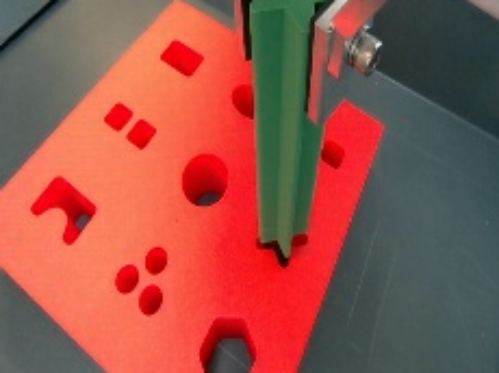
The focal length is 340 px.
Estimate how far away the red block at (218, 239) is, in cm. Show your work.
Actual size: about 22.3 cm
Endpoints: (52, 136), (319, 302)
Size in pixels = sqrt((319 - 52)^2 + (302 - 136)^2) = 314 px
Depth = focal length * actual size / size in pixels = 340 * 22.3 / 314 = 24.1 cm
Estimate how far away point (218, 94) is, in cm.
29.5
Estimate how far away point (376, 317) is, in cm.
27.3
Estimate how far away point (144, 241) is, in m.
0.23
